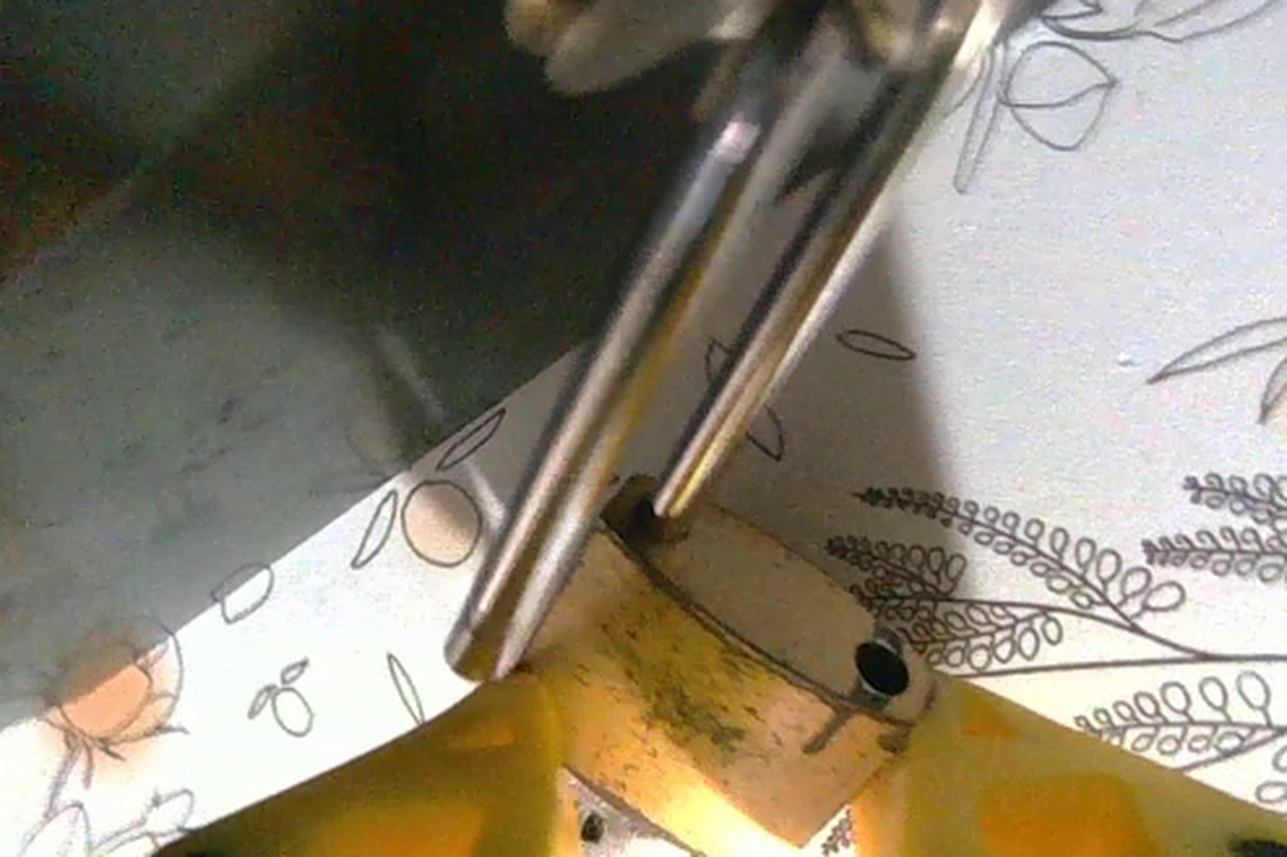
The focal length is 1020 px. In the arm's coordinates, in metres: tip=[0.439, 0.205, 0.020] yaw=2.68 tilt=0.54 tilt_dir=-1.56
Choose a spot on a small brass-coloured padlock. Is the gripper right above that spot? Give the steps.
Small brass-coloured padlock: pixel (717, 704)
Where the gripper would land: (724, 738)
Gap right in the picture ≈ 0.003 m
Gap up in the picture ≈ 0.008 m
Picture right, in the arm's axes = (cos(yaw), sin(yaw)) = (cos(2.68), sin(2.68)) = (-0.895, 0.445)
Picture up, in the arm's axes = (-sin(yaw), cos(yaw)) = (-0.445, -0.895)
Move = gap right × picture right + gap up × picture up = 0.003 × (-0.895, 0.445) + 0.008 × (-0.445, -0.895) = (-0.006, -0.006) m
Goal = tip + move = (0.439, 0.205) + (-0.006, -0.006) = (0.433, 0.199) m
Distance to move = √((-0.006)² + (-0.006)²) = 0.008 m
Lined up (within 0.02 m)? 0.008 < 0.02, so yes
